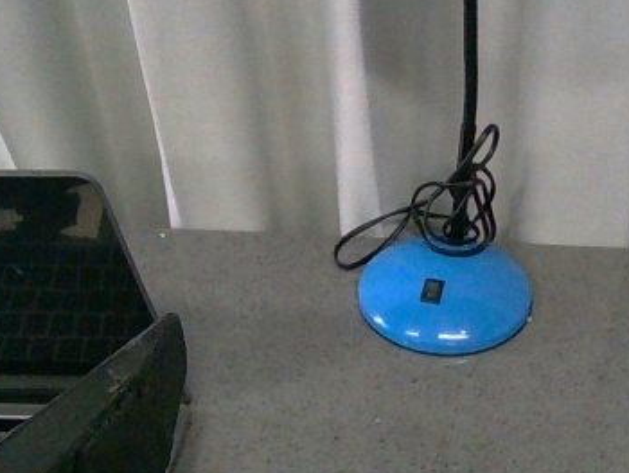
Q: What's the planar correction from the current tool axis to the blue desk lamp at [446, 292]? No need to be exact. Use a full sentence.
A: It's 20 mm right and 274 mm down in the gripper's frame.
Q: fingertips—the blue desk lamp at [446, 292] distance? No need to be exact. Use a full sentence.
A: Measured from the fingertips, the blue desk lamp at [446, 292] is 440 mm away.
